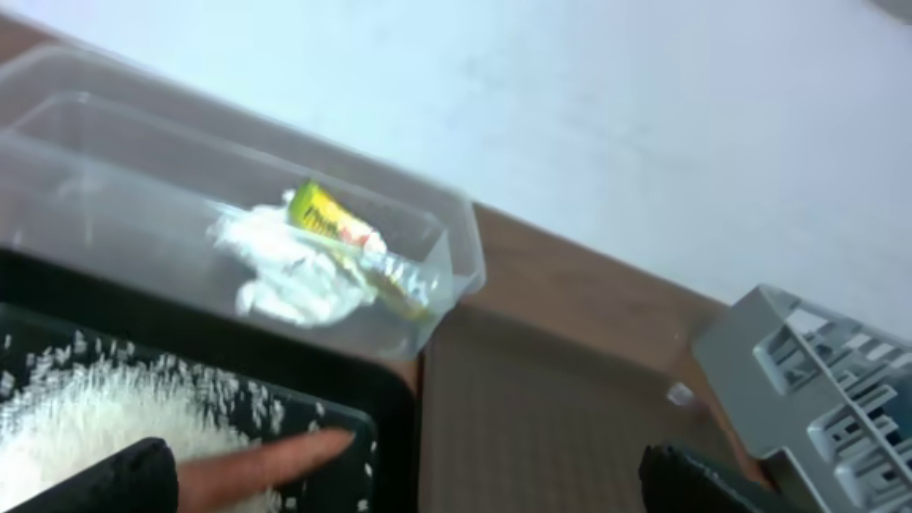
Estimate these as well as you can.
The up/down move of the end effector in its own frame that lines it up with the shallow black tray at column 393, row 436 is 15.3 cm down.
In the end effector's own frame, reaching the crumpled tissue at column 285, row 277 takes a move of 8.0 cm to the left, 7.0 cm down and 23.2 cm forward.
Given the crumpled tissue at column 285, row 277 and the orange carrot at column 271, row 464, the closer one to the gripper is the orange carrot.
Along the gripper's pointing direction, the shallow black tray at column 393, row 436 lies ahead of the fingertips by 17.6 cm.
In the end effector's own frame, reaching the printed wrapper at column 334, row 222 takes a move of 5.9 cm to the left, 6.2 cm down and 31.6 cm forward.
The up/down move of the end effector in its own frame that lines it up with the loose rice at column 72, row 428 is 10.8 cm down.
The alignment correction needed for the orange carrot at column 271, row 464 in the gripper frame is 7.2 cm to the left and 13.2 cm down.
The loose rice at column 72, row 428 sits 24.2 cm from the gripper's fingertips.
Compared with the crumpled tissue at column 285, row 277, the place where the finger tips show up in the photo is lower.
